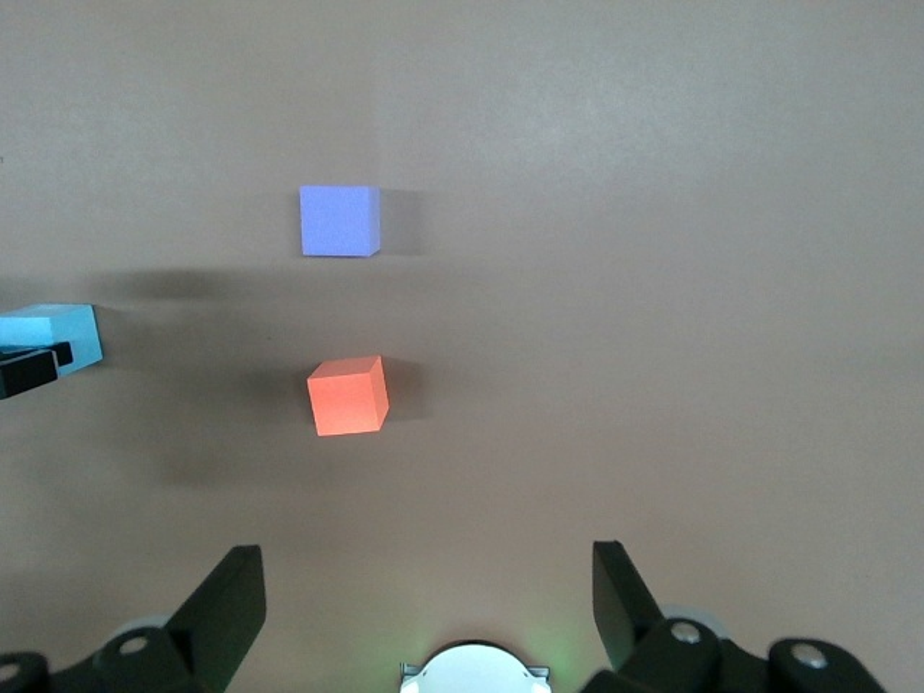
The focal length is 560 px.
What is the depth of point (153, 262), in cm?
57.6
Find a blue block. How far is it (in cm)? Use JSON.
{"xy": [59, 334], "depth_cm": 54.4}
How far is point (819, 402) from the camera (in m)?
0.599
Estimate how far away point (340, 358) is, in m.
0.602
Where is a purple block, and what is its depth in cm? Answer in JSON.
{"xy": [340, 221], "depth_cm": 50.4}
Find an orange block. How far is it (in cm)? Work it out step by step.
Location: (348, 394)
Endpoints: (311, 403), (387, 391)
Size in the image = sqrt((387 - 311)**2 + (403 - 391)**2) = 77 px
Physical size ~ 7.7 cm
Distance = focal length * physical size / size in the image = 560 * 7.7 / 77 = 56.0 cm
